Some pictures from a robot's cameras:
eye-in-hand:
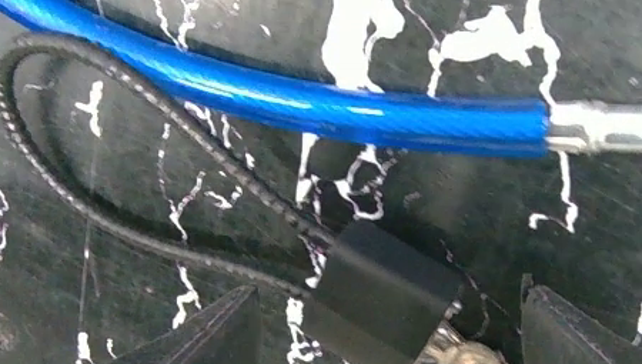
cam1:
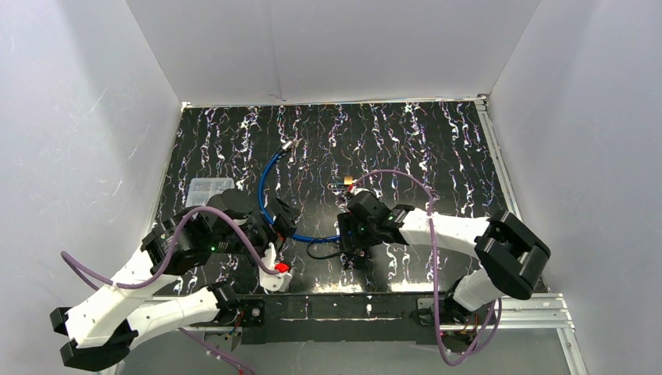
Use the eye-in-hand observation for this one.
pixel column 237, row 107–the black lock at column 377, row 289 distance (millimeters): 56
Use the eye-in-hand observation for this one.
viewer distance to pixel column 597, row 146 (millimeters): 123
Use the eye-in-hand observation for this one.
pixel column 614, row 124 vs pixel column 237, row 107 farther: pixel column 237, row 107
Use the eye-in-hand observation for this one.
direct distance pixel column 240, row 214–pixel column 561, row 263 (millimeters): 88
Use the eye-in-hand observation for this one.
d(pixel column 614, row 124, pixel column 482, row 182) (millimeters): 34
